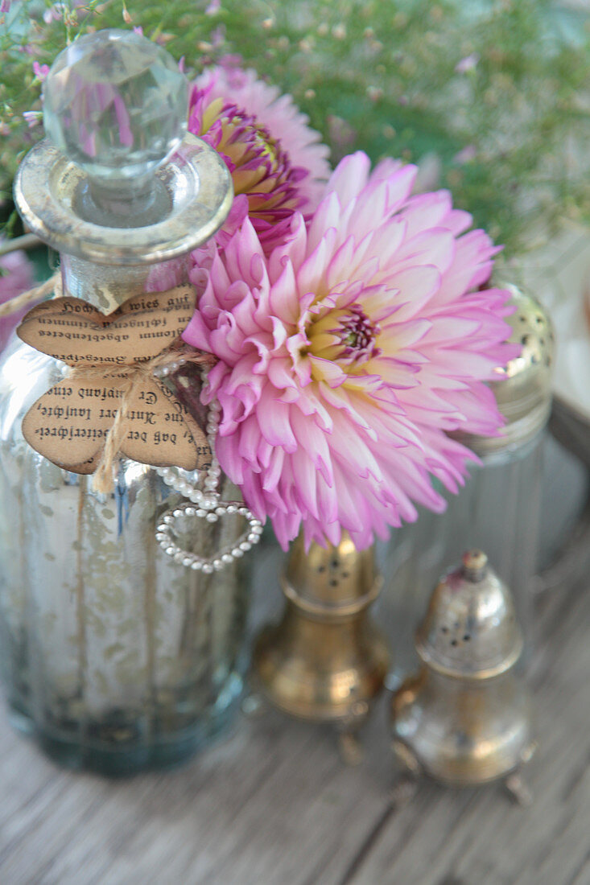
What distance separates the pearl beaded heart pendant at pixel (204, 509) from the camera in cm? 47.6
Now determine: the faceted glass stopper at pixel (116, 106) or the surface at (319, 705), which is farther from the camera? surface at (319, 705)
Compute the depth difference, the surface at (226, 691) minus the surface at (58, 175). Answer in cm. 14.9
Would you say the twine bow at pixel (115, 385) lies more than 58 cm from where the camera is? no
How far does the camera sit from the surface at (375, 745) in cm? 59.4
